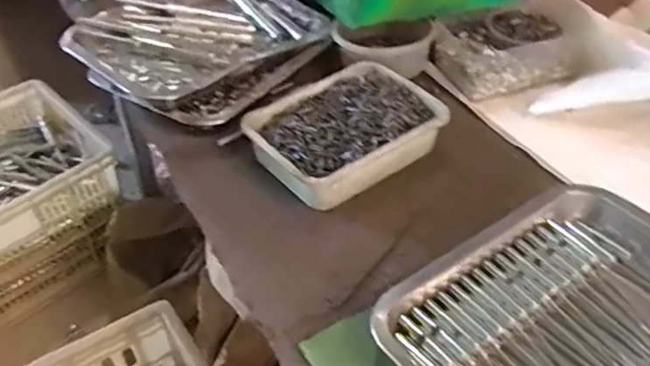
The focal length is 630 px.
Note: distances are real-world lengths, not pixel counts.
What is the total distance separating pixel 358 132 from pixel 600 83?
25.3cm

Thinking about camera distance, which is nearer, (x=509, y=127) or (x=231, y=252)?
(x=231, y=252)

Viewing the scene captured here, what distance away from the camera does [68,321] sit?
3.909ft

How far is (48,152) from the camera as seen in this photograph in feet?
4.04

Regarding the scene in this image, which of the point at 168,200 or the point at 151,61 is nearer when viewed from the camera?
the point at 151,61

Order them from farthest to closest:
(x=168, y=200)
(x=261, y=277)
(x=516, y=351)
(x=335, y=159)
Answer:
(x=168, y=200) → (x=335, y=159) → (x=261, y=277) → (x=516, y=351)

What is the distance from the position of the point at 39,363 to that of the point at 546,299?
607 mm

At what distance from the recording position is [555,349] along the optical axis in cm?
45.7

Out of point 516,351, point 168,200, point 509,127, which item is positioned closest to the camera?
point 516,351

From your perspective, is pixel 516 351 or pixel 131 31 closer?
pixel 516 351

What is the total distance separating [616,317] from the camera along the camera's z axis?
476 mm

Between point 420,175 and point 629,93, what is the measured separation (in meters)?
0.22

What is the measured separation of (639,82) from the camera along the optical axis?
0.62m

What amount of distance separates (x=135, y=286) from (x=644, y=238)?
2.937 ft

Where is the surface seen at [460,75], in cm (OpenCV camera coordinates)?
(14.9, -11.7, 70.5)

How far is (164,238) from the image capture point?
1134mm

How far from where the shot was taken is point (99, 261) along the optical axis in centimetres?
122.0

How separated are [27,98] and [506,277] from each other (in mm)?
1053

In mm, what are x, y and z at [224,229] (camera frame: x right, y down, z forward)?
(-88, 41, 550)

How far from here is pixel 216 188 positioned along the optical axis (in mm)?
574

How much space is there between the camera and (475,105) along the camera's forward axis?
27.43 inches

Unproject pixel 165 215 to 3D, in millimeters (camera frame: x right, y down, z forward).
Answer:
(-287, 59, 1135)

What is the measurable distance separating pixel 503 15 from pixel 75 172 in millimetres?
734
